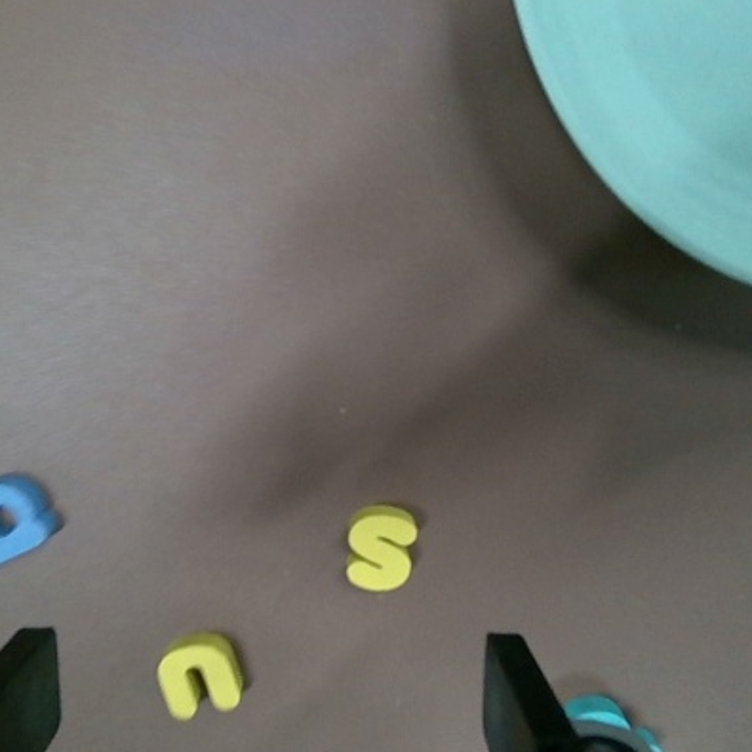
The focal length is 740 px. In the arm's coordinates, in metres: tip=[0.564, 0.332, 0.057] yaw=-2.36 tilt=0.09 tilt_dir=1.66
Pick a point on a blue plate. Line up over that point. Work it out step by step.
Blue plate: pixel (733, 69)
Going straight down, the gripper lands at: (301, 536)
Offset right in the image ≈ 0.115 m
Offset up in the image ≈ 0.133 m
Image right, in the arm's axes = (cos(yaw), sin(yaw)) = (cos(-2.36), sin(-2.36)) = (-0.710, -0.704)
Image up, in the arm's axes = (-sin(yaw), cos(yaw)) = (0.704, -0.710)
Move = offset right × image right + offset up × image up = 0.115 × (-0.710, -0.704) + 0.133 × (0.704, -0.710) = (0.012, -0.175) m
Goal = tip + move = (0.564, 0.332) + (0.012, -0.175) = (0.576, 0.157) m
Distance to move = √(0.012² + (-0.175)²) = 0.175 m
Already lined up (within 0.02 m)? 0.175 ≥ 0.02, so no
